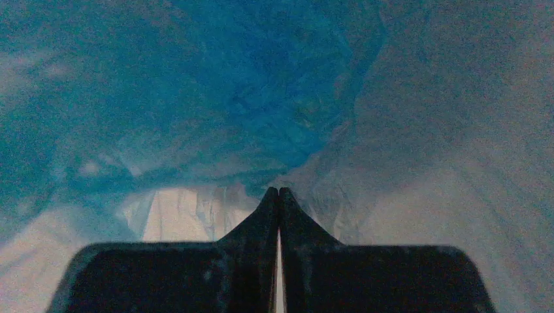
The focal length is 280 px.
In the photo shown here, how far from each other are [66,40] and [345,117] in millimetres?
130

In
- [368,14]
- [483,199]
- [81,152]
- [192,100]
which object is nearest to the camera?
[368,14]

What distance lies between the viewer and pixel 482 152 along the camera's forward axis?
6.05 inches

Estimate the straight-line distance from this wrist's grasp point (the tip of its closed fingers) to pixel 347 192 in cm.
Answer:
5.4

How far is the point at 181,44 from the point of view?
0.396ft

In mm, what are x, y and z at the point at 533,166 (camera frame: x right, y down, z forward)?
(146, 6, 160)

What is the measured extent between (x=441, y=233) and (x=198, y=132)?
18.8 centimetres

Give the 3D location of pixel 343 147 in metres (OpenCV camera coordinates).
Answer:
(0.035, -0.005, 0.155)

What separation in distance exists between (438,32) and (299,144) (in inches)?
3.12

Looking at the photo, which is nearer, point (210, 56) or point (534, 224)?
point (210, 56)

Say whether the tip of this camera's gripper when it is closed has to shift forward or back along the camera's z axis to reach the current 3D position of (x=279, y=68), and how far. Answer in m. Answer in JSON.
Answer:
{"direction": "back", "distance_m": 0.023}

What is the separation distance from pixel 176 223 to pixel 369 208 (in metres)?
0.131

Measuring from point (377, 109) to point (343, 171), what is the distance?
4.5cm

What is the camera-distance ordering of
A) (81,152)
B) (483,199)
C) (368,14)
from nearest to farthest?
(368,14), (81,152), (483,199)

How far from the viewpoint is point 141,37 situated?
0.390ft

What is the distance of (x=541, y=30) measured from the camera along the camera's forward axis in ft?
0.363

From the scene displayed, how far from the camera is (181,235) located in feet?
0.640

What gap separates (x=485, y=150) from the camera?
0.501 feet

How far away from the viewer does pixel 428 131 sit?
14.6cm

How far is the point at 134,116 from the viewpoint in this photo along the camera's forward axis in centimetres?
14.5

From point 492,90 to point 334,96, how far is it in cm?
7.2

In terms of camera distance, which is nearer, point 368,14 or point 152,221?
point 368,14

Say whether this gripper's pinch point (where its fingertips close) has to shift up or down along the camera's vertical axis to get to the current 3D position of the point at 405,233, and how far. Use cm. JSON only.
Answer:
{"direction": "down", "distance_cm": 4.1}

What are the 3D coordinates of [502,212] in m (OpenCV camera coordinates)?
(0.151, 0.038, 0.188)

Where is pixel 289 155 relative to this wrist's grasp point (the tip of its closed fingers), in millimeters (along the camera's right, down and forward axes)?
(7, -18, 8)

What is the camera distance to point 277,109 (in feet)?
0.453

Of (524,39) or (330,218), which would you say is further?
(330,218)
